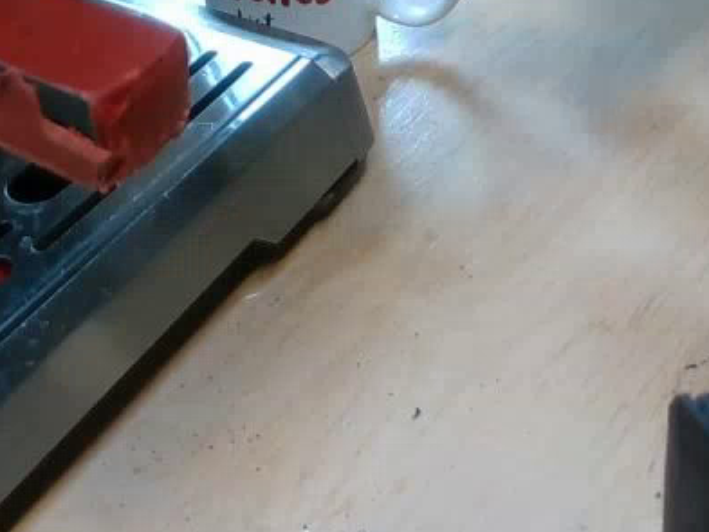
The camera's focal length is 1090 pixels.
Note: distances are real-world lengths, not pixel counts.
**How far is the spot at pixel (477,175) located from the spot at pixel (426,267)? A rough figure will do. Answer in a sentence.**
As the crow flies, the spot at pixel (477,175) to the spot at pixel (426,267) is 6 centimetres.

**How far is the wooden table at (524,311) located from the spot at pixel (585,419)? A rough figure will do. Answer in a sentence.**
As the crow flies, the wooden table at (524,311) to the spot at pixel (585,419) is 5 centimetres.

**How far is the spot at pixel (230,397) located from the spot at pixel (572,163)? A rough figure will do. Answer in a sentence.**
As the crow flies, the spot at pixel (230,397) to the spot at pixel (572,163) is 18 centimetres.

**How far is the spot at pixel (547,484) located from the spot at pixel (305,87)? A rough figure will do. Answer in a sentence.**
As the crow flies, the spot at pixel (547,484) to the spot at pixel (305,87) is 16 centimetres.

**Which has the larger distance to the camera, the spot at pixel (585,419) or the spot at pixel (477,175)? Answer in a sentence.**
Of the spot at pixel (585,419) and the spot at pixel (477,175), the one sitting further away is the spot at pixel (477,175).

